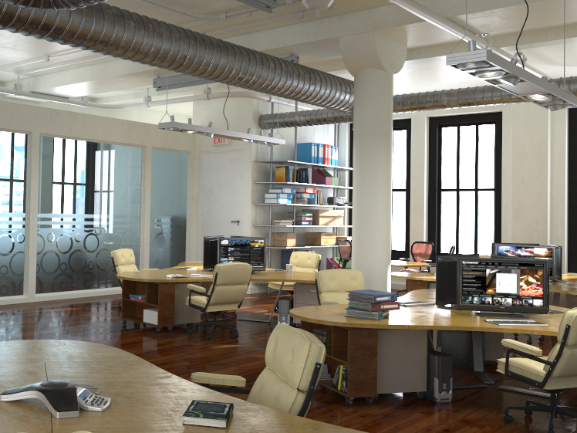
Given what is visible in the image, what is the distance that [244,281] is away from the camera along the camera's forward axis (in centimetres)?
925

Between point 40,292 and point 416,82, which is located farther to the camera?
point 416,82

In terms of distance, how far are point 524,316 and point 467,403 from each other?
105 cm

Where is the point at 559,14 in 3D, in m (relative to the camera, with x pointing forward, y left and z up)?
(9.07, -3.16, 2.43)

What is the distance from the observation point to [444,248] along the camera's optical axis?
22577 mm

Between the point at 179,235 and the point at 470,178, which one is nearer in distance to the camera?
the point at 179,235

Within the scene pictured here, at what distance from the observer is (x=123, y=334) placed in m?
9.01

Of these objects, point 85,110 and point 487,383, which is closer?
point 487,383

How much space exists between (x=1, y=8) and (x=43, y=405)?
396 centimetres

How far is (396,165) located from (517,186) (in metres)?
7.70

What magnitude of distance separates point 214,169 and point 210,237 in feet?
14.4

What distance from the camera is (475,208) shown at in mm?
16245

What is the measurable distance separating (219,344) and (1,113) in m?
5.59

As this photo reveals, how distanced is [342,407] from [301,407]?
2.66 meters

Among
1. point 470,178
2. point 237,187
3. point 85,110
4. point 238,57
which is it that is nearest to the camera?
point 238,57

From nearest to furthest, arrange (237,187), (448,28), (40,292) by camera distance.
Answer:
1. (448,28)
2. (40,292)
3. (237,187)

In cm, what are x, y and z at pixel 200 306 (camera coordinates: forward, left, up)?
(913, 116, -119)

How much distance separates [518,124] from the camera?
15246mm

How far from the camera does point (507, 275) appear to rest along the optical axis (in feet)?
23.6

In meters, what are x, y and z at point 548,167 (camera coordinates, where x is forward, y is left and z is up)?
(14.97, -4.96, 0.99)

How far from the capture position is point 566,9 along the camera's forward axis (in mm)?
8878

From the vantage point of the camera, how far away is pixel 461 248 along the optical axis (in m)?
22.5

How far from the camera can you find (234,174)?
14.7 metres
